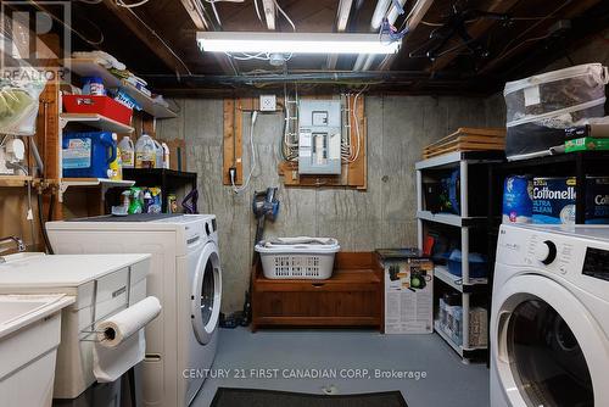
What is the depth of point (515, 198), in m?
1.819
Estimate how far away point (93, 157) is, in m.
1.812
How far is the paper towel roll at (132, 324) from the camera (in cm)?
107.0
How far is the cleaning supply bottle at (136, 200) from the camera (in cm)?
229.3
